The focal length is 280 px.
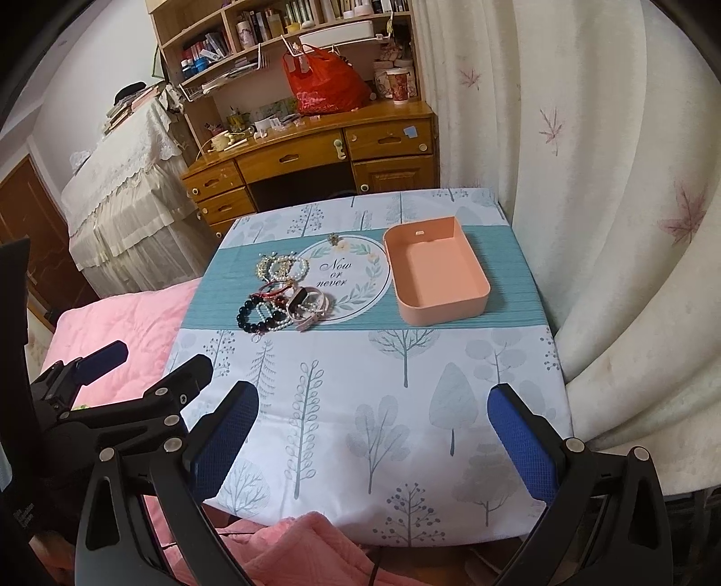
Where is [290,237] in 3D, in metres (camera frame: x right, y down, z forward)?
(-0.177, -0.156, 0.574)

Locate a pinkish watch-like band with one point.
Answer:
(311, 309)

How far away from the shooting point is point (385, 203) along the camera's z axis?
1.922 feet

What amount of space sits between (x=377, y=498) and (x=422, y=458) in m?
0.071

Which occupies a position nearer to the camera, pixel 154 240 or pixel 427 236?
pixel 427 236

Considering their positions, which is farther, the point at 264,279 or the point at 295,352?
the point at 264,279

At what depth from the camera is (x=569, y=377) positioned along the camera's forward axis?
11.74 inches

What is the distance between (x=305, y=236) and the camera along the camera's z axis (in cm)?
56.4

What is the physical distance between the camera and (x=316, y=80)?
0.836 m

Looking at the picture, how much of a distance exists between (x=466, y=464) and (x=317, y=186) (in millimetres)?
1265

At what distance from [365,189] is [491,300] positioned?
36.03 inches

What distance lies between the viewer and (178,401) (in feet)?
0.349

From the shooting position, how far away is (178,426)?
0.260ft

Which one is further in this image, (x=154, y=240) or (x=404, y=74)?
(x=154, y=240)

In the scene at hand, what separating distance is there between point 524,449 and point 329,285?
41.8 centimetres

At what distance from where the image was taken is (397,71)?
842mm

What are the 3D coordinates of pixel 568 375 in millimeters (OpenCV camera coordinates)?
(269, 91, 299)

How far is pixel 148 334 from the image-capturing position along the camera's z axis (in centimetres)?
67.2
